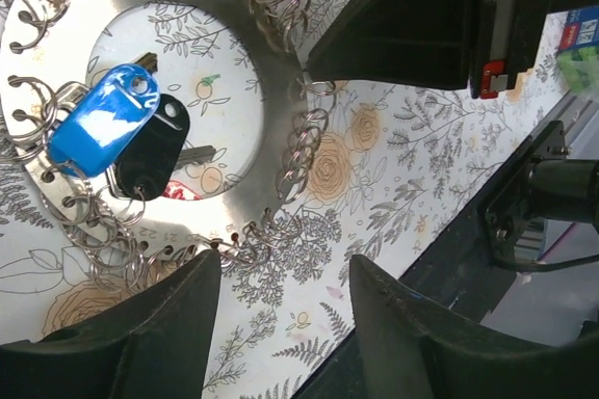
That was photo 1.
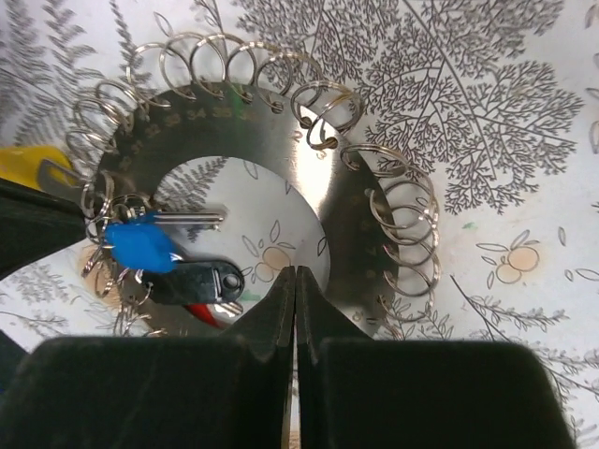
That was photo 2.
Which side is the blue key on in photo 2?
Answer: left
